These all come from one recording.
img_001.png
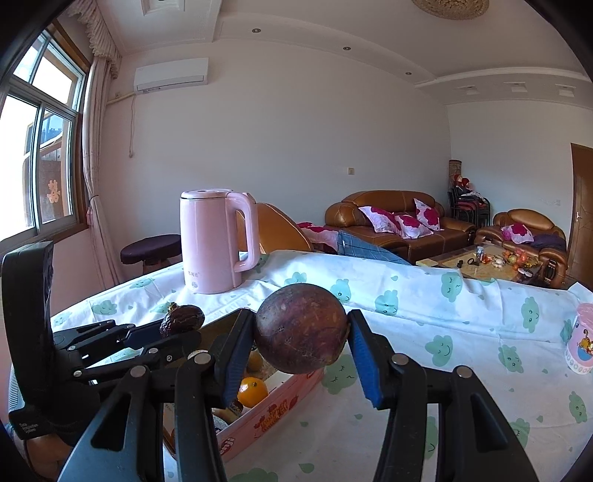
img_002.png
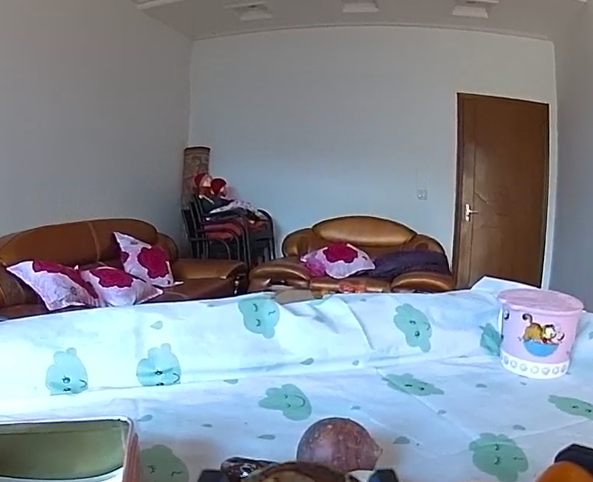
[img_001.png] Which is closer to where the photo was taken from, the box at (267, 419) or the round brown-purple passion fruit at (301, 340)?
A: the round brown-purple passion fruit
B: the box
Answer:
A
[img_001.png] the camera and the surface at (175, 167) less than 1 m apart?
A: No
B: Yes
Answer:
A
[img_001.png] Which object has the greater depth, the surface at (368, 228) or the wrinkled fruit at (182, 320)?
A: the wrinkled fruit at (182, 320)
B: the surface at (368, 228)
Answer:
B
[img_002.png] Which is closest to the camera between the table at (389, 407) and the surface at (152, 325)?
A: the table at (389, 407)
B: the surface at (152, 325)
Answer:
A
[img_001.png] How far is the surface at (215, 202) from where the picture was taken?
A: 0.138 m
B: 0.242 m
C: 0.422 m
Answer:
C
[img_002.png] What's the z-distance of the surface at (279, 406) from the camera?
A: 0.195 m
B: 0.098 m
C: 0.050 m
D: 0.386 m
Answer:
D
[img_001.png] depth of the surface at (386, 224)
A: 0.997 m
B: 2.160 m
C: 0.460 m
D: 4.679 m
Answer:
B
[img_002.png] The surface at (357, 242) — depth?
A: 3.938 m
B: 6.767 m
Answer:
A
